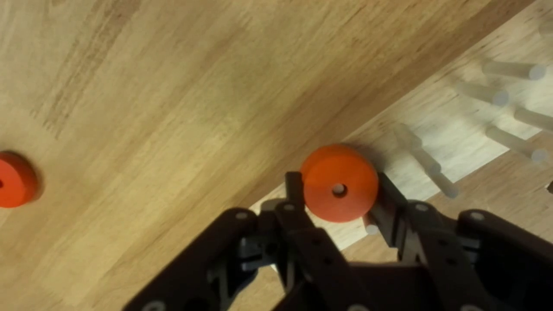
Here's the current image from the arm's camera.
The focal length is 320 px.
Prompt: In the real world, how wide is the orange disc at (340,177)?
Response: 3 cm

